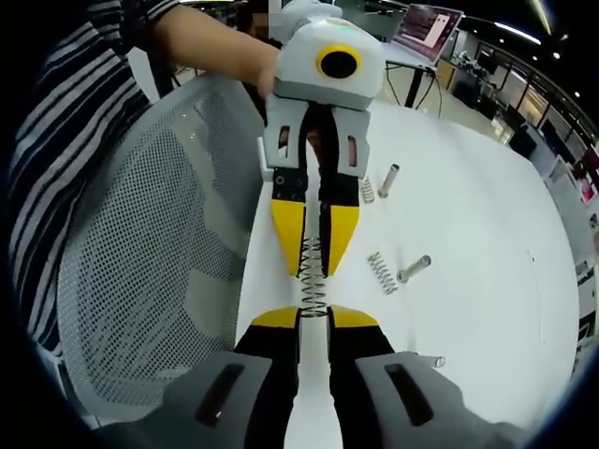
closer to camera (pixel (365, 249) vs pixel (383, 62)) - Pixel (383, 62).
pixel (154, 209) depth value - 0.16 m.
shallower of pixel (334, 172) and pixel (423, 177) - Pixel (334, 172).
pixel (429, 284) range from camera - 0.21 m.
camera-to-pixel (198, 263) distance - 0.20 m.
